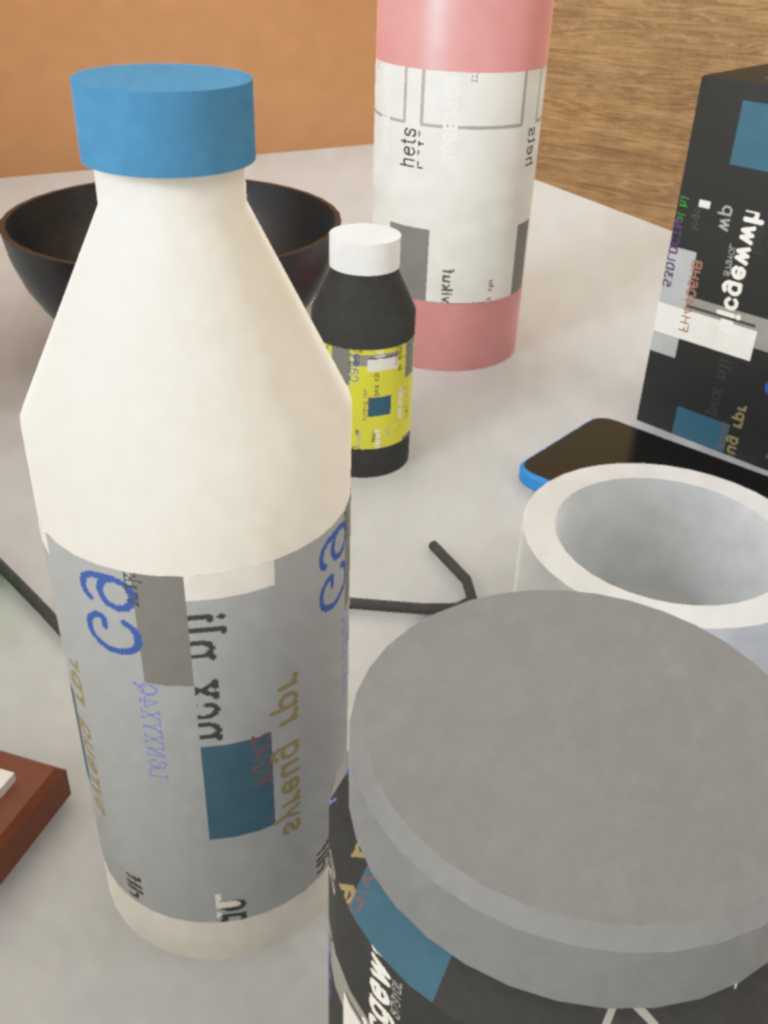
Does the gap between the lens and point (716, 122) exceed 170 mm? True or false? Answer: True.
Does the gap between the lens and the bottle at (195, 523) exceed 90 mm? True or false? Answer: True.
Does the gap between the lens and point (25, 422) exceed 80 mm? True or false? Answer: True.
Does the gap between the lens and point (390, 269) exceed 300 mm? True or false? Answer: True.
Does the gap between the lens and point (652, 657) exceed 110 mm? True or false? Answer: True.
